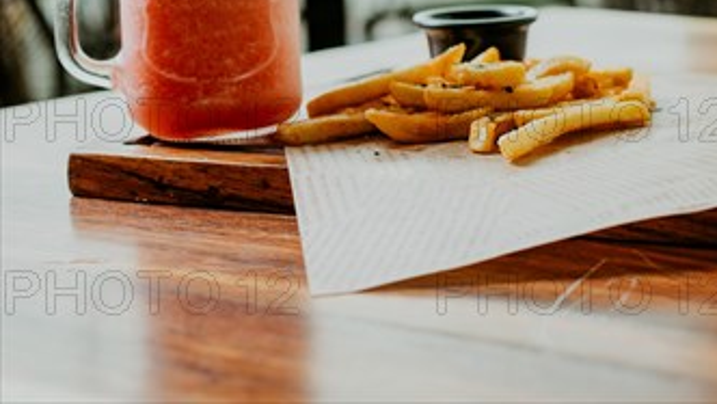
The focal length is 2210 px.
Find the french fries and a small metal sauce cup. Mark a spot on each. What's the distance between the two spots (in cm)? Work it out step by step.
French fries: pixel (478, 102), depth ≈ 101.7 cm
Small metal sauce cup: pixel (478, 29), depth ≈ 114.3 cm
Offset in the image plane ≈ 3.3 cm
Depth offset = 114.3 − 101.7 = 12.6 cm
Distance = √(offset in the image plane² + depth offset²) = √(3.3² + 12.6²) = 13.0 cm
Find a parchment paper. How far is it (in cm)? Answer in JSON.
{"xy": [579, 186], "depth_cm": 92.7}
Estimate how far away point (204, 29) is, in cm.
99.8
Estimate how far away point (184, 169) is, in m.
0.976
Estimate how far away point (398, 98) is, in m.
1.026
